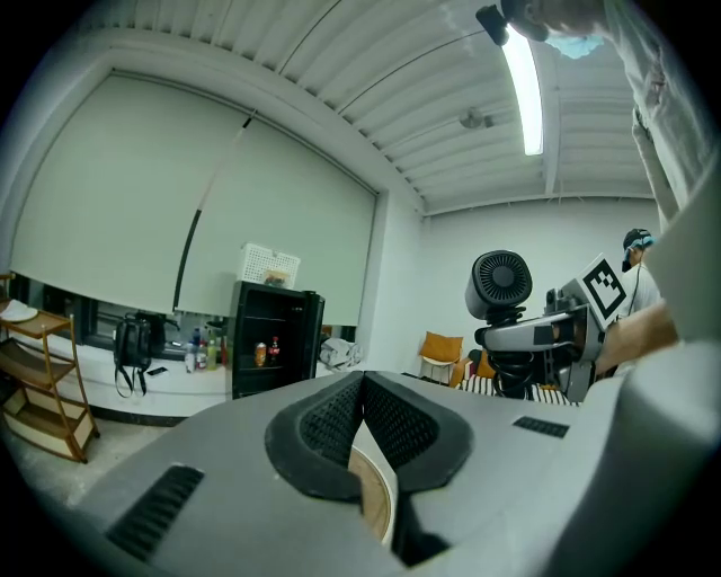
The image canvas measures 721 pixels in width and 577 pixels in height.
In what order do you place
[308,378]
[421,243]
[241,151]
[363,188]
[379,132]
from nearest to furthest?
[308,378] < [241,151] < [379,132] < [363,188] < [421,243]

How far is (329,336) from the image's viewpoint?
2257mm

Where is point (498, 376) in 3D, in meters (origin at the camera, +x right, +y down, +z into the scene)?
(0.179, 0.120, 0.175)

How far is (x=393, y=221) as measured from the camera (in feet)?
7.26

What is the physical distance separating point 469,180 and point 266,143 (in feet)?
8.45

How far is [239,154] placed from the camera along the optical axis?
1.02 m

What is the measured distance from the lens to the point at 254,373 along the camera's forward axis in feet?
3.05

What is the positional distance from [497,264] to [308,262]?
155.4cm

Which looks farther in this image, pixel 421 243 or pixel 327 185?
pixel 421 243

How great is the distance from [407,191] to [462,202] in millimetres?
923

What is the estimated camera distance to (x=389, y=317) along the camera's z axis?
2.14 m

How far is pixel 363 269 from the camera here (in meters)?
2.10

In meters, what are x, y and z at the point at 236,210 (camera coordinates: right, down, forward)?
(-0.984, -0.595, 1.077)

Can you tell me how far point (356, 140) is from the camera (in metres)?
1.58

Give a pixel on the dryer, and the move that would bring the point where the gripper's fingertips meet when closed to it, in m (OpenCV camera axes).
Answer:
[500, 285], offset (0.153, -0.055, 0.058)

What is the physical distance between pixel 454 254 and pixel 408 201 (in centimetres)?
109.7

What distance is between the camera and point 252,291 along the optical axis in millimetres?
749

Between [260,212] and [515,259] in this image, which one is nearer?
[515,259]
